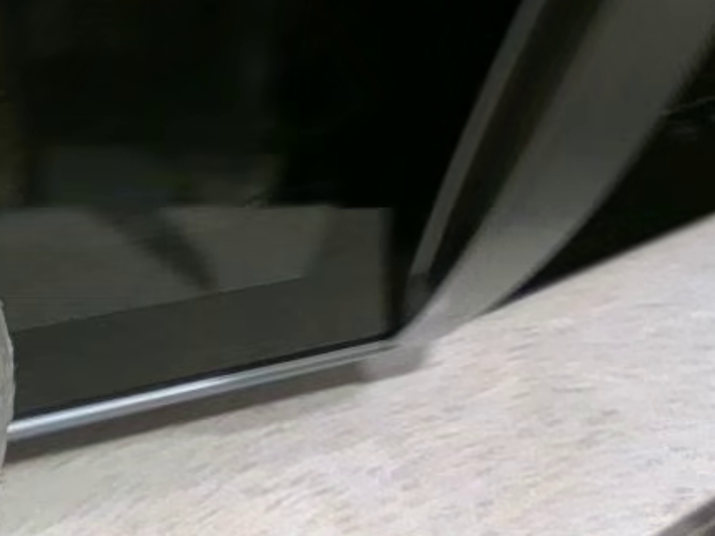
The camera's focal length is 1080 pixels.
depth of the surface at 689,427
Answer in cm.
Roughly 39.9 centimetres

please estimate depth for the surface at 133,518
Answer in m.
Roughly 0.317 metres

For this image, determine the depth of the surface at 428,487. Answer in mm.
Roughly 352 millimetres

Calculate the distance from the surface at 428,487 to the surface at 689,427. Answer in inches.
Roughly 4.4 inches

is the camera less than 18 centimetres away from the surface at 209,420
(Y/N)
N

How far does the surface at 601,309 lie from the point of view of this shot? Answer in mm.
Roughly 424 millimetres

